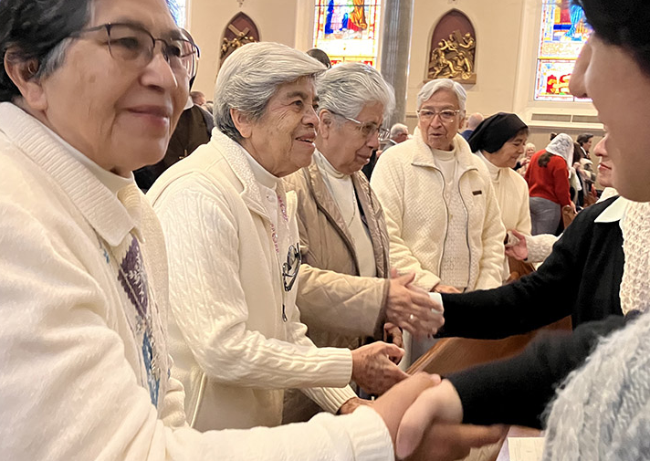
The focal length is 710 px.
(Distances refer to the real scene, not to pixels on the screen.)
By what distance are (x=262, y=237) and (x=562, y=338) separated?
0.95 m

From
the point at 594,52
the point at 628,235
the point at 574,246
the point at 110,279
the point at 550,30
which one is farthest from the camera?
the point at 550,30

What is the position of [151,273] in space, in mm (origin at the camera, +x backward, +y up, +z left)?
(-1399, -84, 341)

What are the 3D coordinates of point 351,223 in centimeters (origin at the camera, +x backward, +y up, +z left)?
(-294, 3, -11)

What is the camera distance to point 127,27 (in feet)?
3.77

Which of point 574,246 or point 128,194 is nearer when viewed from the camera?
point 128,194

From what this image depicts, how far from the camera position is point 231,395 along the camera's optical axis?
1.92 metres

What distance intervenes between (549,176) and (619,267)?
4.09 m

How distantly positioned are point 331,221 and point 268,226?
0.66m

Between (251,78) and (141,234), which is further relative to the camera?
(251,78)

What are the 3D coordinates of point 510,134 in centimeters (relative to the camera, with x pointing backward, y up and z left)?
(-453, 61, -119)

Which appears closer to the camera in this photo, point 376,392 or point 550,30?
point 376,392

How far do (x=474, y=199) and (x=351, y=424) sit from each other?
291 centimetres

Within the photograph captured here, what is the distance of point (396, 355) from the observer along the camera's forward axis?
6.91 ft

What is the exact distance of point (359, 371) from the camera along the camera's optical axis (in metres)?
2.06

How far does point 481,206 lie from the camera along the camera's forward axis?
3839 mm

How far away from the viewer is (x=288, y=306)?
2152 mm

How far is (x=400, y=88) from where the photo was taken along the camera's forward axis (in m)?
10.7

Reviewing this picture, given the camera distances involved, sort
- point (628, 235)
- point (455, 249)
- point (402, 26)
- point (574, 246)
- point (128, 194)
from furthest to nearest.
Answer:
point (402, 26)
point (455, 249)
point (574, 246)
point (628, 235)
point (128, 194)

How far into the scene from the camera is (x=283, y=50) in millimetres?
2276

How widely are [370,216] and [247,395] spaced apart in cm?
122

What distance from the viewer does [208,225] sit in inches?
71.8

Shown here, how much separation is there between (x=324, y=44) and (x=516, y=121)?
32.4 ft
